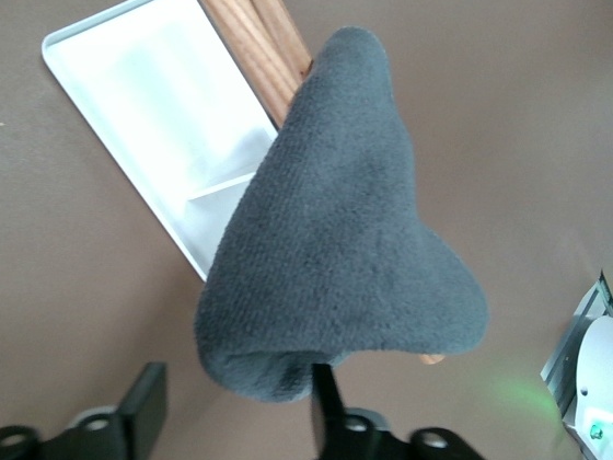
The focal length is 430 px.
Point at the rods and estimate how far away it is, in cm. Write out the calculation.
Pixel: (241, 11)
Edge pixels: (226, 41), (285, 7)
Apparent span = sqrt((285 - 226)^2 + (41 - 7)^2) = 68 px
True span: about 3.2 cm
Depth = focal length * true span / apparent span = 430 * 3.2 / 68 = 20.2 cm
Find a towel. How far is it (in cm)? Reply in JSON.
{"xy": [339, 251], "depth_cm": 14.4}
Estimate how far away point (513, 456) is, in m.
0.435
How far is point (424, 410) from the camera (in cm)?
37.2
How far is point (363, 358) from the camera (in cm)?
34.0
